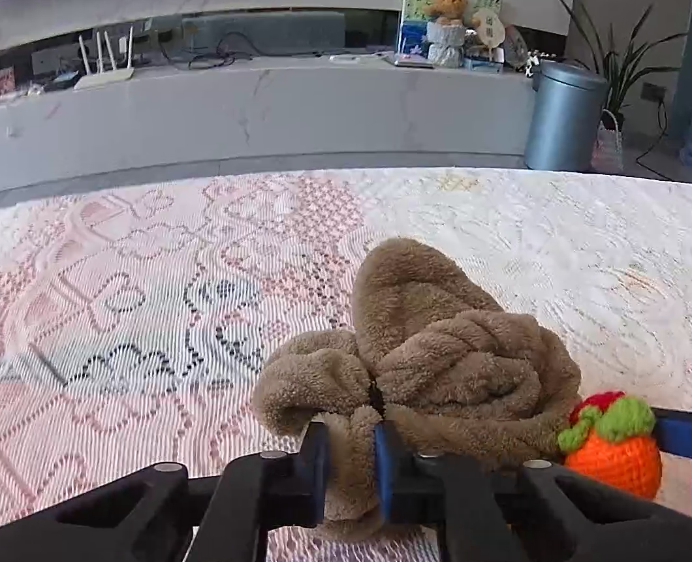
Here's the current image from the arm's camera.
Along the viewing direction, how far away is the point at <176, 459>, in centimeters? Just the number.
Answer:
19.3
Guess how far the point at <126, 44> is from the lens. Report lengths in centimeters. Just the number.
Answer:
140.7
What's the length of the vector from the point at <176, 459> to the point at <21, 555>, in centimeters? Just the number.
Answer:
14.6
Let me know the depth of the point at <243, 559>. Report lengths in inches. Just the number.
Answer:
2.4
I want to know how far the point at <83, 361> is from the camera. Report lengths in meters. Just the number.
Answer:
0.236
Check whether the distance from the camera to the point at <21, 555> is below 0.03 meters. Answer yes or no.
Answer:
no
